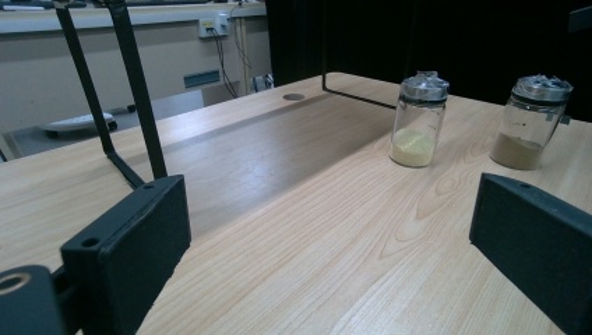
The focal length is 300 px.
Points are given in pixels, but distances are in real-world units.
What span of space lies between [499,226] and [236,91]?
1.92 meters

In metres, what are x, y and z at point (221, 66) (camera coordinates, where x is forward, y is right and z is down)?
(1.740, -0.432, -0.583)

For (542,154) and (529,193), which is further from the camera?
(542,154)

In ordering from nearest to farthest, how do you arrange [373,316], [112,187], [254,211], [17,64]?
[373,316]
[254,211]
[112,187]
[17,64]

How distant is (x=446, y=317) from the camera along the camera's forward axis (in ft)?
0.69

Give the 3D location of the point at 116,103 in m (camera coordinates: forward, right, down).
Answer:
(1.465, -0.873, -0.310)

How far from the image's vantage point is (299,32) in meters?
1.54

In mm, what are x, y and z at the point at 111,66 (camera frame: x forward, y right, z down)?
(1380, -849, -465)

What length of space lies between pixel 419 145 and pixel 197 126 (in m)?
0.36

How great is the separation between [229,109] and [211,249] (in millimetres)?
384

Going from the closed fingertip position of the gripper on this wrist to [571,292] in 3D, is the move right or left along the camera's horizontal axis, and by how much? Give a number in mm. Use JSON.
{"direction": "right", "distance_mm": 49}

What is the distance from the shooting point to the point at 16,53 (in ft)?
3.81

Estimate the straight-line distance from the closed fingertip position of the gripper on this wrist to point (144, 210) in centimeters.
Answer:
6.2

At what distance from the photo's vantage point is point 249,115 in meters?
0.57

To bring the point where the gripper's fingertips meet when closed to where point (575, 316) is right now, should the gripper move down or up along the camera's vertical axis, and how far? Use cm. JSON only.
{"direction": "down", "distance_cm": 2.4}

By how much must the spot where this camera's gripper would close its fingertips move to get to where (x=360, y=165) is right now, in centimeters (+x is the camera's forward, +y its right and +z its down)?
(28.7, 7.5, -1.1)

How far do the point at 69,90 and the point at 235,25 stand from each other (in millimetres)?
874

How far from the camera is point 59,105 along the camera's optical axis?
1319 mm

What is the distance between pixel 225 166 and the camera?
1.326 ft

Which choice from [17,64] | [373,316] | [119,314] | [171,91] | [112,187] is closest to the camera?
[119,314]

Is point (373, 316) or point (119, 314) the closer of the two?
point (119, 314)

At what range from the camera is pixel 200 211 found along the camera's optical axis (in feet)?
1.05

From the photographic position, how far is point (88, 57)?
4.301 feet

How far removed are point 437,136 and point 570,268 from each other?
340 millimetres

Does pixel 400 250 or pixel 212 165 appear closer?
pixel 400 250

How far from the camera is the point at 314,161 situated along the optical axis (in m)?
0.41

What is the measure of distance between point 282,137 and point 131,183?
223 mm
